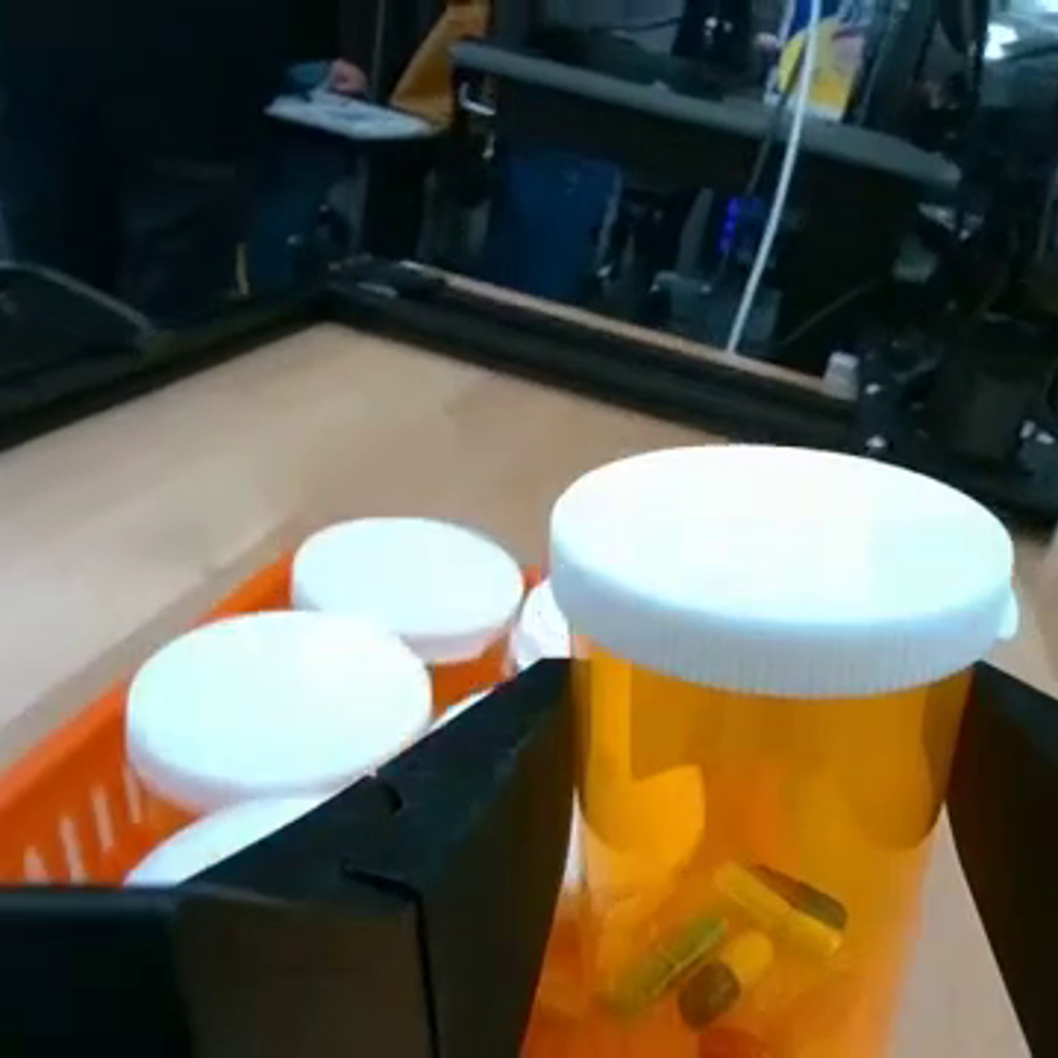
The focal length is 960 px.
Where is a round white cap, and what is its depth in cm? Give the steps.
Location: (774, 571)
Edges: (553, 571), (1012, 571)
Size in the image = 1012 - 553 = 459 px
Actual size ≈ 4.6 cm
Distance from the camera = focal length * actual size / size in the image = 960 * 4.6 / 459 = 9.6 cm
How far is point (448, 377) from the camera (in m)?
0.493
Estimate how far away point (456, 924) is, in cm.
6.4
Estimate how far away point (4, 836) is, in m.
0.138
